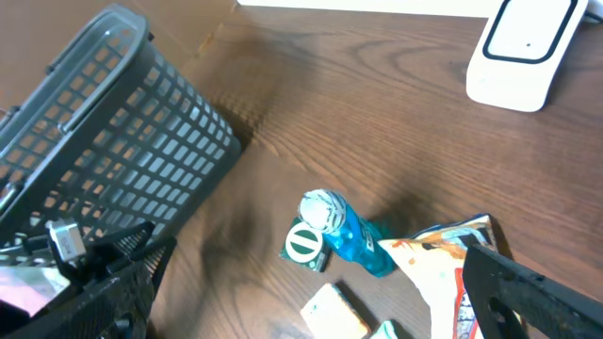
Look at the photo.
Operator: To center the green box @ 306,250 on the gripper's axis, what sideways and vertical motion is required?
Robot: Right: 0.9 cm / down: 20.7 cm
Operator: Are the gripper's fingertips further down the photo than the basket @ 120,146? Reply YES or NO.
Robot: YES
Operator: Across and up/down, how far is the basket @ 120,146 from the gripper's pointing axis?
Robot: Left: 26.4 cm / down: 8.4 cm
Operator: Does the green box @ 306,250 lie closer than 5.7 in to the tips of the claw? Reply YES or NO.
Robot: NO
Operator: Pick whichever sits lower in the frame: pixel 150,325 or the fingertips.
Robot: Pixel 150,325
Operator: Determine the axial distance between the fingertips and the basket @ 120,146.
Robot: 34.4 cm
